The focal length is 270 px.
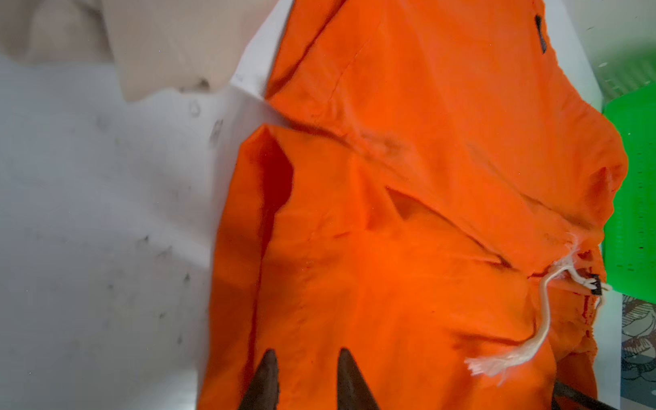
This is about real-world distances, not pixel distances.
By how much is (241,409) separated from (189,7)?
0.318 feet

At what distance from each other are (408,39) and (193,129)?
13.0cm

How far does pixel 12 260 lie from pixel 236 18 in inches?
3.52

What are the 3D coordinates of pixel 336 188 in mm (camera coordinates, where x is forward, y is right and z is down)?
(116, 3, -6)

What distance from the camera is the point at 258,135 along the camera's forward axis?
0.358 feet

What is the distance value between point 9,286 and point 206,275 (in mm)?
52

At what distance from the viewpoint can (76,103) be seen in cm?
7.5

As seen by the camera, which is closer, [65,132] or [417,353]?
[65,132]

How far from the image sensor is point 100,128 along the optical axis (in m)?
0.079

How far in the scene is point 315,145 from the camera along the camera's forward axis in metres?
0.114

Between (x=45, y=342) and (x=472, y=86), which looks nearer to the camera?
(x=45, y=342)

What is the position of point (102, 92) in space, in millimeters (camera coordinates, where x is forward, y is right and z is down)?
(79, -71, -33)

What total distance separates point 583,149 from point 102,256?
19.97 inches

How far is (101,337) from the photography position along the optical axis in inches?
3.08

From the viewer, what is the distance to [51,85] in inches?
2.81

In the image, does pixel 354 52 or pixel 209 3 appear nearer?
pixel 209 3

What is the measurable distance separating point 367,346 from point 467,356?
94 mm

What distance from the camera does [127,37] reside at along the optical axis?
0.059 meters

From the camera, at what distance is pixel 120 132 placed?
82mm

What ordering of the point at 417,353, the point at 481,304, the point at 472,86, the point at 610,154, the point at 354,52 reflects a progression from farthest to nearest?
the point at 610,154 > the point at 472,86 > the point at 481,304 > the point at 417,353 > the point at 354,52

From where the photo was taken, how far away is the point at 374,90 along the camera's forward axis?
143 mm

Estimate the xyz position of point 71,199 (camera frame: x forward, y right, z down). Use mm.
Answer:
(74, -76, -1)

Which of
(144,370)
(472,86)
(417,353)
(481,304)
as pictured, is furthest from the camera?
(472,86)
